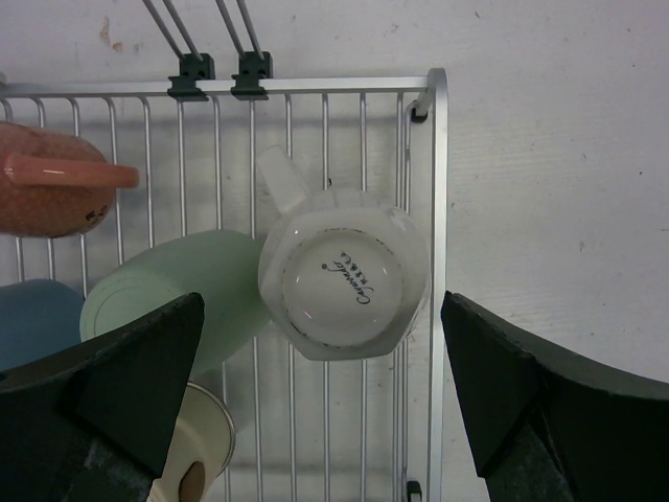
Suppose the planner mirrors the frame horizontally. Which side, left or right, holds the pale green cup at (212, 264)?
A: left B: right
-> B
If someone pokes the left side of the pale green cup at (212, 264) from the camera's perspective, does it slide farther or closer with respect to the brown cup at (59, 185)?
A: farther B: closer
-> A
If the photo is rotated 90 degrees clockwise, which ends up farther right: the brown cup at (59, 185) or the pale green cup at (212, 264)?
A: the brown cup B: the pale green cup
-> A
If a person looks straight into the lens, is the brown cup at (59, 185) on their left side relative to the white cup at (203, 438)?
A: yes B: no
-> B
